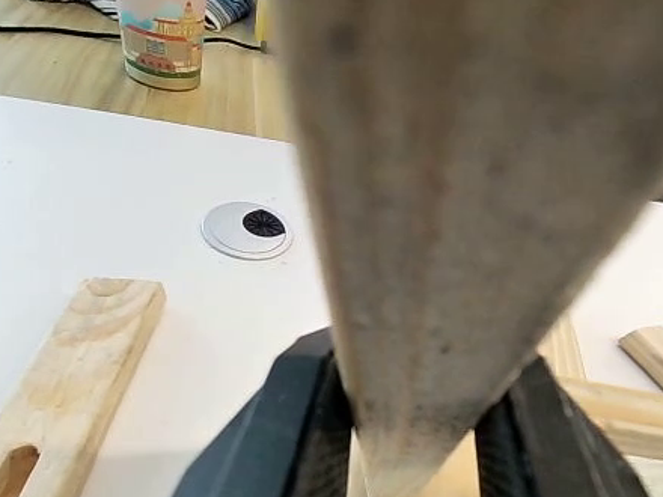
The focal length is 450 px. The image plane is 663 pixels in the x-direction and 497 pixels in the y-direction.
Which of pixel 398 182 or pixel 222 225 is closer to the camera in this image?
pixel 398 182

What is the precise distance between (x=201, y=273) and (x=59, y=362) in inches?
3.31

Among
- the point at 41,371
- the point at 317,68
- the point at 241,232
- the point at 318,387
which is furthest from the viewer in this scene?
the point at 241,232

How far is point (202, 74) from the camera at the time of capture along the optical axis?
0.476m

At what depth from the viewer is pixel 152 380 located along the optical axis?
22.2 centimetres

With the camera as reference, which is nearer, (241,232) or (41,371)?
(41,371)

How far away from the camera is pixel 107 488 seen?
0.184 meters

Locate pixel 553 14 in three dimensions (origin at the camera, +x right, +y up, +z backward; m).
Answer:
(0.015, 0.015, -0.030)

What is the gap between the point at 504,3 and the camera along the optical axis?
30 mm

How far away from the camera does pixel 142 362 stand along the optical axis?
22.9 centimetres

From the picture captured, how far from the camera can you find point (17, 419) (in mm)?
192

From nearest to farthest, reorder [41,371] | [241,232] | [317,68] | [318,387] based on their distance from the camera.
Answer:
[317,68], [318,387], [41,371], [241,232]

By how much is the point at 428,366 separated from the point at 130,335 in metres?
0.204

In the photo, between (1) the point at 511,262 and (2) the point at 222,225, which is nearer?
(1) the point at 511,262

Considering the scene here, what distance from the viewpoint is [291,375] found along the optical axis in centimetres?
6.9

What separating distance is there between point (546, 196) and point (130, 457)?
20.7cm

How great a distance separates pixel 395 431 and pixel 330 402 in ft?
0.050

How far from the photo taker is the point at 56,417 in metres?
0.195

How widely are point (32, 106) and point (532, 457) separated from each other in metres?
0.404

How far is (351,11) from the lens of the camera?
0.104ft

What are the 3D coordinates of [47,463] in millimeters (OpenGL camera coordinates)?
(-104, -80, -180)

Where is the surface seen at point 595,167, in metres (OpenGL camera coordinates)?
(0.021, 0.007, -0.035)

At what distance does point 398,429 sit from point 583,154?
0.179ft
